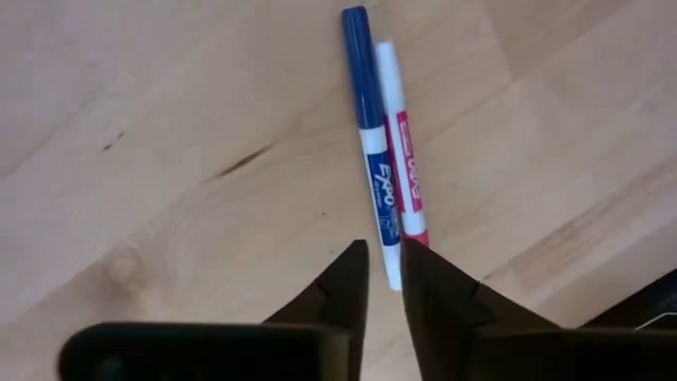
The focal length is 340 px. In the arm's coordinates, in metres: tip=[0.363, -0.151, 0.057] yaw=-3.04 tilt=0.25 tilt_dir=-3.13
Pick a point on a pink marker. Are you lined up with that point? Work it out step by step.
Pink marker: pixel (409, 201)
Spot straight below the gripper: (332, 189)
Error right in the image ~ 0.036 m
Error up in the image ~ -0.006 m
Image right, in the arm's axes = (cos(yaw), sin(yaw)) = (cos(-3.04), sin(-3.04)) = (-0.995, -0.101)
Image up, in the arm's axes = (-sin(yaw), cos(yaw)) = (0.101, -0.995)
Move = error right * image right + error up * image up = 0.036 * (-0.995, -0.101) + (-0.006) * (0.101, -0.995) = (-0.036, 0.002) m
Target = tip + move = (0.363, -0.151) + (-0.036, 0.002) = (0.327, -0.149) m
Distance to move = sqrt((-0.036)**2 + 0.002**2) = 0.036 m
Lined up (within 0.02 m)? 0.036 >= 0.02, so no
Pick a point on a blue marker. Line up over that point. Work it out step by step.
Blue marker: pixel (355, 21)
Spot straight below the gripper: (332, 189)
Error right in the image ~ 0.008 m
Error up in the image ~ 0.072 m
Image right, in the arm's axes = (cos(yaw), sin(yaw)) = (cos(-3.04), sin(-3.04)) = (-0.995, -0.101)
Image up, in the arm's axes = (-sin(yaw), cos(yaw)) = (0.101, -0.995)
Move = error right * image right + error up * image up = 0.008 * (-0.995, -0.101) + 0.072 * (0.101, -0.995) = (-0.001, -0.072) m
Target = tip + move = (0.363, -0.151) + (-0.001, -0.072) = (0.362, -0.223) m
Distance to move = sqrt((-0.001)**2 + (-0.072)**2) = 0.072 m
Lined up before the move (within 0.02 m)? 0.072 >= 0.02, so no
